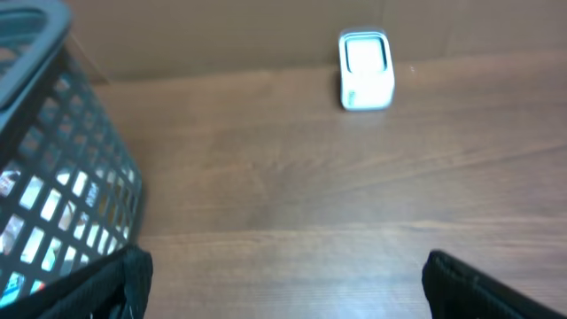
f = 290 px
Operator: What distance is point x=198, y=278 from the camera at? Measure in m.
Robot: About 0.391 m.
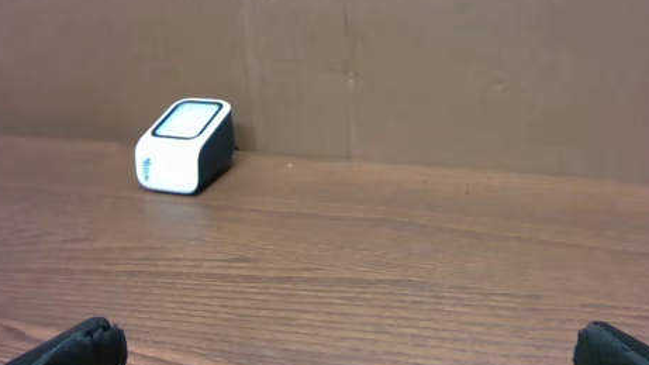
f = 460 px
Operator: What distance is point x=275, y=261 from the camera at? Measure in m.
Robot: About 0.443 m.
